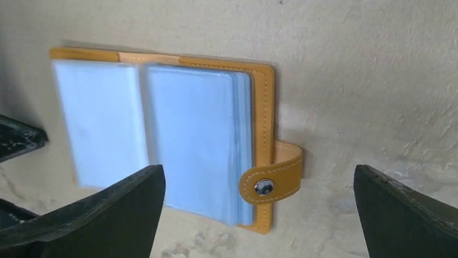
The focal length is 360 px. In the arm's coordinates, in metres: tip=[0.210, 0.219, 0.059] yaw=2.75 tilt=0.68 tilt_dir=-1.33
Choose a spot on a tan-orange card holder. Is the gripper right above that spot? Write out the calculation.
Tan-orange card holder: pixel (277, 156)
Going straight down, the gripper lands at: (298, 139)
Offset right in the picture ≈ -0.011 m
Offset up in the picture ≈ -0.011 m
Picture right, in the arm's axes = (cos(yaw), sin(yaw)) = (cos(2.75), sin(2.75)) = (-0.924, 0.382)
Picture up, in the arm's axes = (-sin(yaw), cos(yaw)) = (-0.382, -0.924)
Move = offset right * picture right + offset up * picture up = -0.011 * (-0.924, 0.382) + (-0.011) * (-0.382, -0.924) = (0.014, 0.006) m
Goal = tip + move = (0.210, 0.219) + (0.014, 0.006) = (0.224, 0.225) m
Distance to move = sqrt(0.014^2 + 0.006^2) = 0.015 m
Lined up (within 0.02 m)? 0.015 < 0.02, so yes
